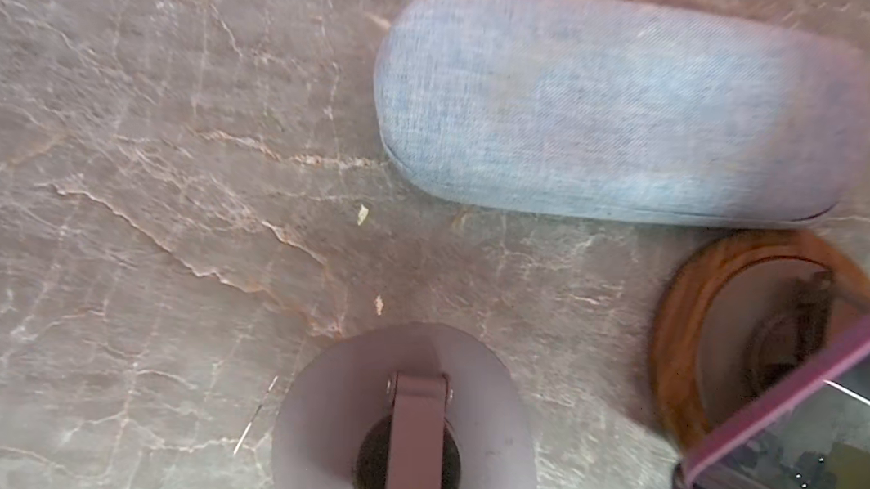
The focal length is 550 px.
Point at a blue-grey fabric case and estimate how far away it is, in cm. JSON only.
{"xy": [561, 105], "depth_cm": 16.7}
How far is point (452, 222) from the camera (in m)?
0.19
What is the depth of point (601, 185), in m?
0.17
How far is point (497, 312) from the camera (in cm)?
18.8
